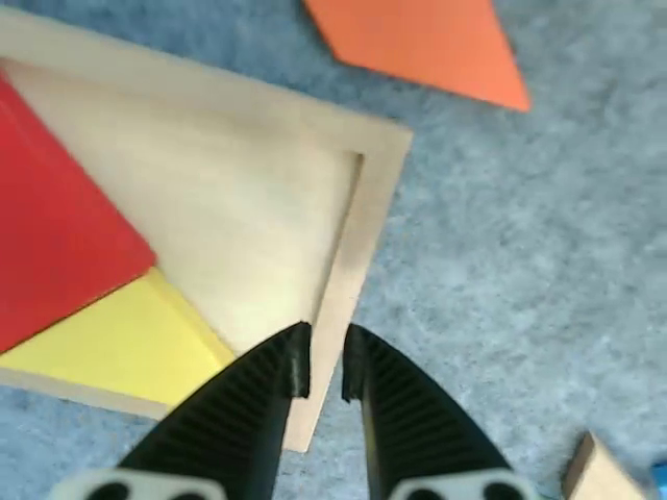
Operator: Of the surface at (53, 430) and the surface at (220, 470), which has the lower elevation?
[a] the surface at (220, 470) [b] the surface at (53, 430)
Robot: b
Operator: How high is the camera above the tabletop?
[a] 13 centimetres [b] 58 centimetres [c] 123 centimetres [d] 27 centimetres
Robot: a
